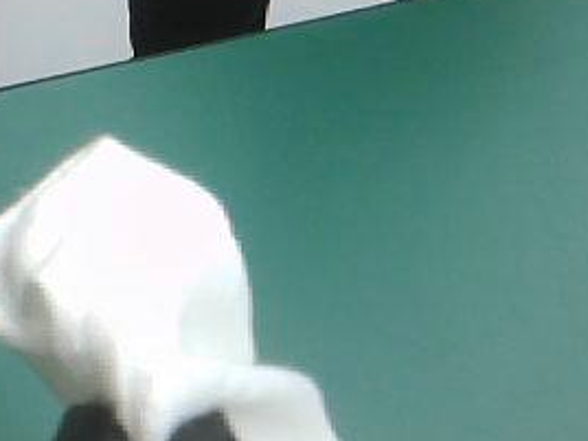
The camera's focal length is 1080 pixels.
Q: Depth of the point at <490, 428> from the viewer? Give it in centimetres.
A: 38.0
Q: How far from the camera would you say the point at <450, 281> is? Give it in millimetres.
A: 412
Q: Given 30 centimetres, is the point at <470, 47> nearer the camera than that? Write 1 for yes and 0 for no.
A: 0
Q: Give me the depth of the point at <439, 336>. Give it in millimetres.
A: 398
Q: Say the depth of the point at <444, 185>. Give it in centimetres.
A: 43.8
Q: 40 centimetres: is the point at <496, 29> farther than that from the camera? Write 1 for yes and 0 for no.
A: 1
